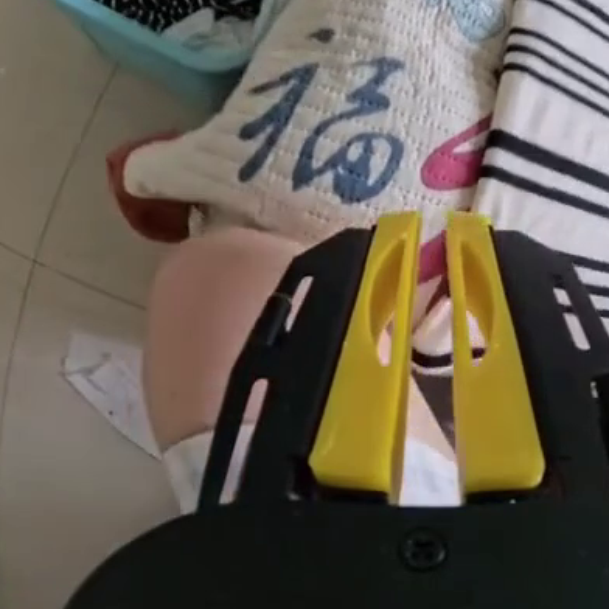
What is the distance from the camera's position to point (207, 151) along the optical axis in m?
0.26

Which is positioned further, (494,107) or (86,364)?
(86,364)

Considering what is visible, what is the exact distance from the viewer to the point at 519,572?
4.6 cm

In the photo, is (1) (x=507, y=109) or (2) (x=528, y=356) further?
(1) (x=507, y=109)

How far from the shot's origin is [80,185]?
0.71m

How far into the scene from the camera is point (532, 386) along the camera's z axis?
0.07m

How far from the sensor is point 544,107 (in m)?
0.23

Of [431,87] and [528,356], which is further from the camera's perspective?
[431,87]

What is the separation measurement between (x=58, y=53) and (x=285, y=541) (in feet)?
3.04

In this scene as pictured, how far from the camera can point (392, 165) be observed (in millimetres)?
233

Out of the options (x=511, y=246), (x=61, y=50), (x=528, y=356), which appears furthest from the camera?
(x=61, y=50)

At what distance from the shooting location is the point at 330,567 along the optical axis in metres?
0.05

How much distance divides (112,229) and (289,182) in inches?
22.92

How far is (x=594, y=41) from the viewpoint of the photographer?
9.45 inches

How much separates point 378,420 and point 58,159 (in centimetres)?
81.9

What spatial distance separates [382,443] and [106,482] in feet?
2.75

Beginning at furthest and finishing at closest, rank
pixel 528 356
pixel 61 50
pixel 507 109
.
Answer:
pixel 61 50, pixel 507 109, pixel 528 356

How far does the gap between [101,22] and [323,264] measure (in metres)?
0.50

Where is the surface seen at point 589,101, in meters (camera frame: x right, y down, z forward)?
(0.201, -0.142, 0.241)

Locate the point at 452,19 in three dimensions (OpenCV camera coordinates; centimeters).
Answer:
(9.3, -19.4, 24.2)

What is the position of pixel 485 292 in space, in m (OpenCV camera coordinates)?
(0.039, -0.002, 0.091)

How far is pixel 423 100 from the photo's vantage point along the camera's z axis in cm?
23.4

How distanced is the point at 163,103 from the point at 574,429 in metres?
0.80
